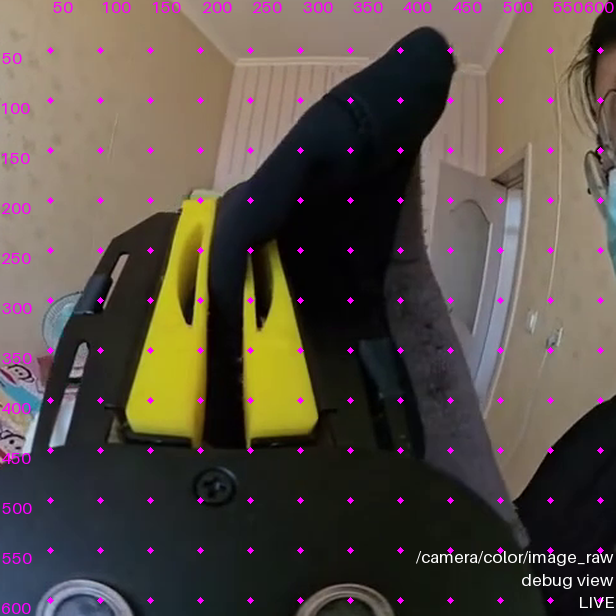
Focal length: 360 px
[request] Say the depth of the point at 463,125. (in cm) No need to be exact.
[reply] 271 cm
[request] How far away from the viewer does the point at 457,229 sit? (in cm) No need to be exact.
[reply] 245 cm
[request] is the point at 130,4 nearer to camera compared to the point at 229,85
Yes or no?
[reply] yes
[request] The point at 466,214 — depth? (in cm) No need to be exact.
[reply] 245 cm
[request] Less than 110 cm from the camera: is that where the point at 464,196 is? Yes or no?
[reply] no
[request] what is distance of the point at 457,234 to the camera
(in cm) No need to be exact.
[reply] 247 cm
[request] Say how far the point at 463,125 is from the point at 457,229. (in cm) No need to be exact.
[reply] 104 cm
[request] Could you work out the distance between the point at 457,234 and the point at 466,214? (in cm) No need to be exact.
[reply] 16 cm
